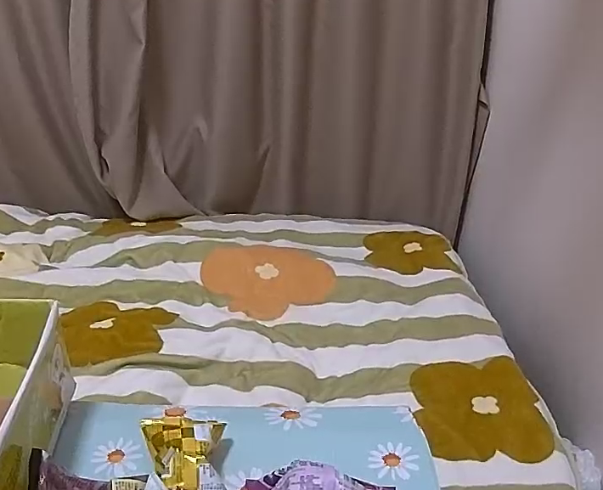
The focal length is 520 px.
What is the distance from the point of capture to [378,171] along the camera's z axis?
162.5cm

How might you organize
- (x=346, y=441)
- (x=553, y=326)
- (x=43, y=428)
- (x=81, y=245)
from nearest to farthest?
(x=43, y=428) < (x=346, y=441) < (x=553, y=326) < (x=81, y=245)

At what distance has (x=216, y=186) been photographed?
1.513 metres

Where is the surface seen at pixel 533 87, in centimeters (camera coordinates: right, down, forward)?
(57.0, -41.8, 117.4)

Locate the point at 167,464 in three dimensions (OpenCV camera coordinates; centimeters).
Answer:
(-12.1, 19.5, 42.8)

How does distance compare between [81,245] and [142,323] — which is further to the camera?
[81,245]

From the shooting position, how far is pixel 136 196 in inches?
55.82

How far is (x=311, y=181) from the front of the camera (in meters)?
1.623

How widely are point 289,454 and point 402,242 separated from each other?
94.3cm

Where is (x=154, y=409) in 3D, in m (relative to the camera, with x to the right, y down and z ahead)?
(-0.172, 0.188, 0.568)

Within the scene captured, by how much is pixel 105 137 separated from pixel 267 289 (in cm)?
66.5

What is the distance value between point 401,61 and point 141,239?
2.920 feet

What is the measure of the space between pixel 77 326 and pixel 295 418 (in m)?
0.593

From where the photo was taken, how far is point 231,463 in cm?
48.9

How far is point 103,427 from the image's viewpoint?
0.520m

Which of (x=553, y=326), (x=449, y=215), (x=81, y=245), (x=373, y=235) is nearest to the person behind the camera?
(x=553, y=326)

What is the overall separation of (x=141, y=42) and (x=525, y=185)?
101.8 centimetres

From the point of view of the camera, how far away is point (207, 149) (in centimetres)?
146.7

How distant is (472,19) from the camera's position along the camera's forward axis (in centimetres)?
135.3

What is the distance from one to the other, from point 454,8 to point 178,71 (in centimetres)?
78.7

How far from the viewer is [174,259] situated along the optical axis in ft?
3.907

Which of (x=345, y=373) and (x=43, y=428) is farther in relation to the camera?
(x=345, y=373)

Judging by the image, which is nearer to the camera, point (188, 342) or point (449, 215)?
point (188, 342)
